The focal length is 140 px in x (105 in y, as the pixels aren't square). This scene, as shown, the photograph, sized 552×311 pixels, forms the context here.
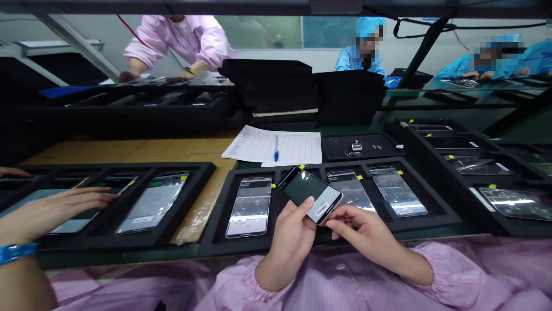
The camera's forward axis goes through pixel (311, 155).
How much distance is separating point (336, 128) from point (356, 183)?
0.36 m

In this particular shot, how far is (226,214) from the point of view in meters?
0.29

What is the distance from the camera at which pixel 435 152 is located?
1.260ft

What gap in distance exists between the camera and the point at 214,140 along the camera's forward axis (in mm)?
486

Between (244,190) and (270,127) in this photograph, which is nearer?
(244,190)

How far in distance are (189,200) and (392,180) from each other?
48.5 centimetres

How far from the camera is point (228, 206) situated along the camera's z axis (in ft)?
0.97

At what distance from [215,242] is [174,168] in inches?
10.49

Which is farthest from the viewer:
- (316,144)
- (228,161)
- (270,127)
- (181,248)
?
(270,127)

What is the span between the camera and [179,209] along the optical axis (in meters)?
0.27

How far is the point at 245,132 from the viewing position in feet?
1.65

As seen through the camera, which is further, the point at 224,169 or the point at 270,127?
the point at 270,127

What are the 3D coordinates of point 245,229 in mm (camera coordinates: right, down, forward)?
(-130, 191, 268)

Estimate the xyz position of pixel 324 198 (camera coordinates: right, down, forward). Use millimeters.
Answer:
(21, 94, 225)

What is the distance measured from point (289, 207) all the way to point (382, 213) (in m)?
0.19

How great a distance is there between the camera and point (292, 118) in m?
0.54

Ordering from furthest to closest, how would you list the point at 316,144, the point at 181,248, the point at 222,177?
the point at 316,144 → the point at 222,177 → the point at 181,248

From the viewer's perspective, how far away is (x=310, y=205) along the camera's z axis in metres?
0.22

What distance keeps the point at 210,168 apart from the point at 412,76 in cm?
128.8

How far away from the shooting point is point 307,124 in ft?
1.91

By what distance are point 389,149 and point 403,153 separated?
0.04 metres

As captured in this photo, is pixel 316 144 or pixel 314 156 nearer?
pixel 314 156

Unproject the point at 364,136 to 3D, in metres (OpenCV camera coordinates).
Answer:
(0.200, -0.094, 0.517)
